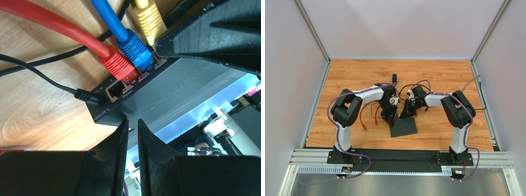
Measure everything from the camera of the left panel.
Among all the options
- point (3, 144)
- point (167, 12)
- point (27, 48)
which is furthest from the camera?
point (3, 144)

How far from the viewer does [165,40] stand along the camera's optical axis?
0.288 ft

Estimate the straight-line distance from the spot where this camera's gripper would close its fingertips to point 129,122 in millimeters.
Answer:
8

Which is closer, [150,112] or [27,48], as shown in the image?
[27,48]

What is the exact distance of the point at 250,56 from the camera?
8.0 cm

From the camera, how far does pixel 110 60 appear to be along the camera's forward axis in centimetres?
9.0

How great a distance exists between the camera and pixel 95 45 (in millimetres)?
79

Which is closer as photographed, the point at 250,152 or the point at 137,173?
the point at 137,173

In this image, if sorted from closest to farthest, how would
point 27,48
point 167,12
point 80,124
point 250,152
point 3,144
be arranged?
point 27,48 → point 167,12 → point 3,144 → point 80,124 → point 250,152

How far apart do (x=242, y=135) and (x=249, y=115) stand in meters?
0.530

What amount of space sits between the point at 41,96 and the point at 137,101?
6.8 centimetres

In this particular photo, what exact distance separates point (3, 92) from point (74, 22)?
5.6cm

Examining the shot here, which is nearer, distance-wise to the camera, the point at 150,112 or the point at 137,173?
the point at 150,112

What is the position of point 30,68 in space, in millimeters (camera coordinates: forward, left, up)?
(78, 51, 15)

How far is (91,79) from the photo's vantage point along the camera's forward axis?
117mm

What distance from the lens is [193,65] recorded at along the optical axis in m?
0.123

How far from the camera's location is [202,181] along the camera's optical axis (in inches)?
1.16

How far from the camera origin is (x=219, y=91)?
1.243 ft

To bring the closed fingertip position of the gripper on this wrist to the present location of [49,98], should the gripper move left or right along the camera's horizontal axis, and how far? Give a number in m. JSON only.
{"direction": "left", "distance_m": 0.057}

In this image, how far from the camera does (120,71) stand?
99mm

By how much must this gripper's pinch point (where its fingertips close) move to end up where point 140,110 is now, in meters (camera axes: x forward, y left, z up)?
(-0.002, -0.007, 0.010)

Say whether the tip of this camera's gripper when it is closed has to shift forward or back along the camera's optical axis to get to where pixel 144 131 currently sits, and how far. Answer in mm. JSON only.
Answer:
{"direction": "back", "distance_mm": 42}

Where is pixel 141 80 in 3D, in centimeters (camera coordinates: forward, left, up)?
(11.4, -0.6, 1.4)

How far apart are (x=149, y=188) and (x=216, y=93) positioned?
0.380m

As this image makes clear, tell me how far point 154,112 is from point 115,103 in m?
0.063

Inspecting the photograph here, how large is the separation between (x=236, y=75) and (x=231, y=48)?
300mm

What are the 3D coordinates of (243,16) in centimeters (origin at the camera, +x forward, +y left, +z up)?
(6.3, -4.4, 3.3)
